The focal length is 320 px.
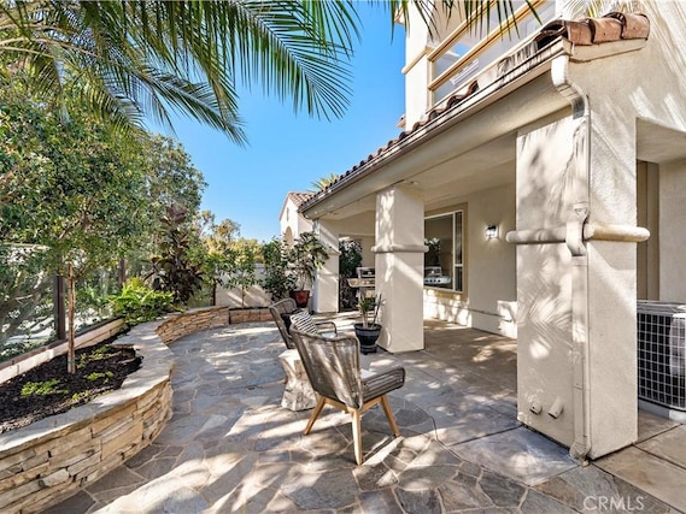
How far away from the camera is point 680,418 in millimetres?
3515

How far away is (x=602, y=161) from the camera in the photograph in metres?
2.92

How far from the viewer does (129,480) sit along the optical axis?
9.18ft

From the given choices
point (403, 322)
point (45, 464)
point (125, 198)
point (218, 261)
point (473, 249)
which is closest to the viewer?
point (45, 464)

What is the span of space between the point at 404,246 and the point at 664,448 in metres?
4.21

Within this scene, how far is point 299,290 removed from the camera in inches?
423

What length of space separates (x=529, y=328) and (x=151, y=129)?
5.63 meters

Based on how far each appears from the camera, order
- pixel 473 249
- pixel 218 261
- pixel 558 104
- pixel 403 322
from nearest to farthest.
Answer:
pixel 558 104 < pixel 403 322 < pixel 473 249 < pixel 218 261

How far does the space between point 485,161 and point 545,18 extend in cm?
383

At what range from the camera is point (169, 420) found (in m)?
3.81

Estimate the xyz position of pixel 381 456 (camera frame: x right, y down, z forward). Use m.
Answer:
(0.37, 1.91, 3.05)

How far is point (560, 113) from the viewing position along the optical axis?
3127 mm

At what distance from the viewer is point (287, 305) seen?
5674mm

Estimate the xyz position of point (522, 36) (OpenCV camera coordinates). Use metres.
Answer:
(4.18, -5.13, 7.40)

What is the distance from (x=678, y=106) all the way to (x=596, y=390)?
3.23m

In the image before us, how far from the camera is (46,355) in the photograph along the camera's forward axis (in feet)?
14.9

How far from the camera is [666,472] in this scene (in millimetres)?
2703

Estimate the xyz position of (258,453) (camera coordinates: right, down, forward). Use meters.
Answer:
(-0.83, 1.94, 3.15)

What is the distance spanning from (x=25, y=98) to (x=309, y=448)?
4.52 meters

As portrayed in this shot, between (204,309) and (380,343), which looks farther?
(204,309)

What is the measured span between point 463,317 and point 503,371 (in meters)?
3.59

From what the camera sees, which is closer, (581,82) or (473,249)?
(581,82)

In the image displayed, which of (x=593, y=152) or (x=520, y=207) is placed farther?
(x=520, y=207)
